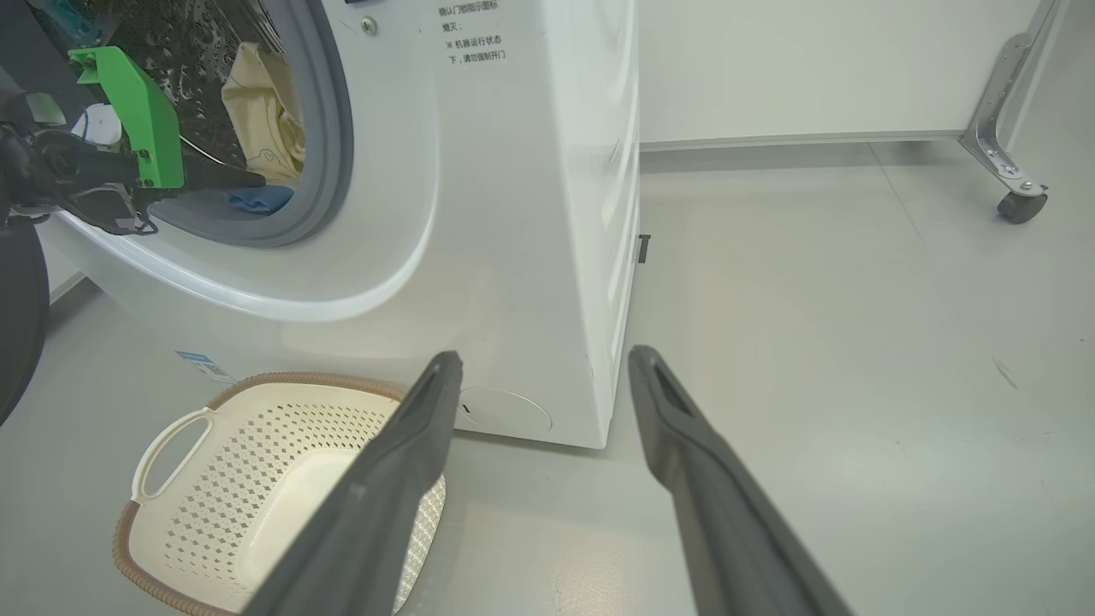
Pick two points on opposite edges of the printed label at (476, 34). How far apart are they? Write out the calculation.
Physical span ≈ 3.0 cm
Endpoints: (440, 34), (503, 34)
Span in the image = 503 - 440 = 63 px
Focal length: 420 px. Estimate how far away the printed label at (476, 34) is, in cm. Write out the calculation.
Distance from the camera = focal length * physical span / span in the image = 420 * 3.0 / 63 = 20.0 cm
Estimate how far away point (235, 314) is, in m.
0.442
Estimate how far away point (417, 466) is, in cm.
7.8
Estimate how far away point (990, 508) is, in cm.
39.6
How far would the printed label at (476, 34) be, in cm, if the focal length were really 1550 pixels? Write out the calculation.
Distance from the camera = focal length * physical span / span in the image = 1550 * 3.0 / 63 = 73.8 cm
